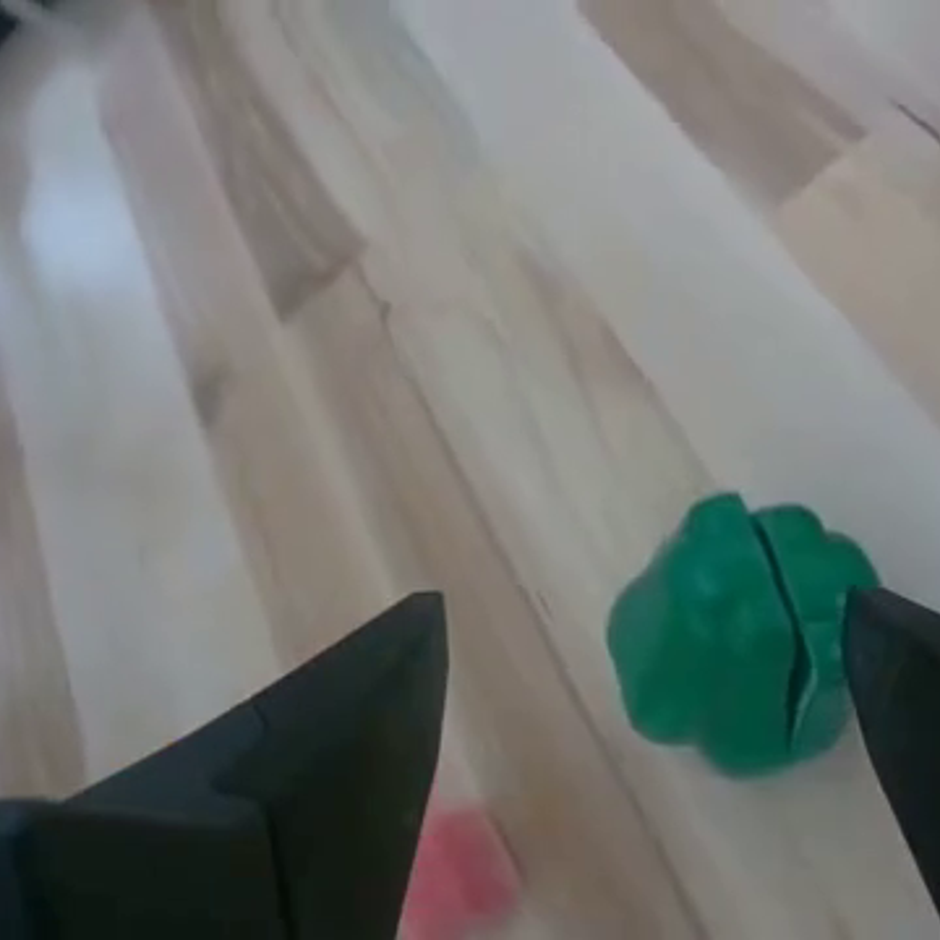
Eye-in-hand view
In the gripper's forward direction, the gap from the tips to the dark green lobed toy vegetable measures 0.7 in.
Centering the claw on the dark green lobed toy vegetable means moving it 0.6 in right and 0.5 in down.
